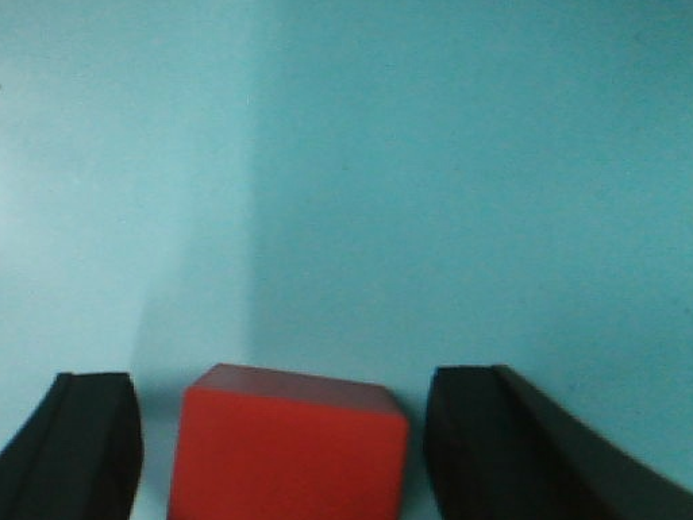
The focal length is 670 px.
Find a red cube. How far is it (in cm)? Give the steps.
Pixel: (284, 486)
Edge pixels: (174, 469), (402, 497)
Size in pixels = √((402 − 174)² + (497 − 469)²) = 230 px
Actual size ≈ 3.6 cm
Distance = focal length × actual size ÷ size in pixels = 670 × 3.6 ÷ 230 = 10.5 cm
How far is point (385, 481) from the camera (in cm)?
10.3
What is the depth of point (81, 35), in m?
0.148
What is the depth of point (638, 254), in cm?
13.6
